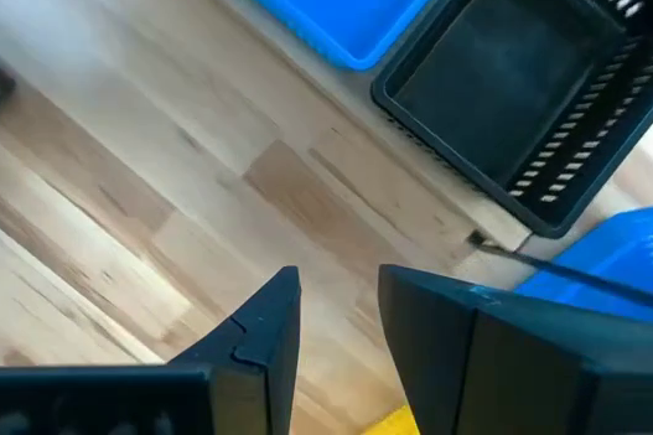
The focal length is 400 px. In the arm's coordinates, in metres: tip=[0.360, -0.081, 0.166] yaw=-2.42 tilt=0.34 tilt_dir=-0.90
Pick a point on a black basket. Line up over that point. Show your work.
Black basket: at (534, 76)
Spot straight below the gripper: (312, 234)
Gap right in the picture ~ 0.146 m
Gap up in the picture ~ 0.106 m
Picture right, in the arm's axes = (cos(yaw), sin(yaw)) = (cos(-2.42), sin(-2.42)) = (-0.751, -0.661)
Picture up, in the arm's axes = (-sin(yaw), cos(yaw)) = (0.661, -0.751)
Move = gap right * picture right + gap up * picture up = 0.146 * (-0.751, -0.661) + 0.106 * (0.661, -0.751) = (-0.040, -0.176) m
Target = tip + move = (0.360, -0.081) + (-0.040, -0.176) = (0.320, -0.257) m
Distance to move = sqrt((-0.040)**2 + (-0.176)**2) = 0.180 m
Lined up before moving (within 0.02 m)? 0.180 >= 0.02, so no
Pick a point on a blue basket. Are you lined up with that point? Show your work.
Blue basket: at (350, 21)
Spot straight below the gripper: (312, 234)
Gap right in the picture ~ 0.025 m
Gap up in the picture ~ 0.148 m
Picture right, in the arm's axes = (cos(yaw), sin(yaw)) = (cos(-2.42), sin(-2.42)) = (-0.751, -0.661)
Picture up, in the arm's axes = (-sin(yaw), cos(yaw)) = (0.661, -0.751)
Move = gap right * picture right + gap up * picture up = 0.025 * (-0.751, -0.661) + 0.148 * (0.661, -0.751) = (0.079, -0.128) m
Target = tip + move = (0.360, -0.081) + (0.079, -0.128) = (0.439, -0.209) m
Distance to move = sqrt(0.079**2 + (-0.128)**2) = 0.150 m
Lined up (within 0.02 m)? 0.150 >= 0.02, so no
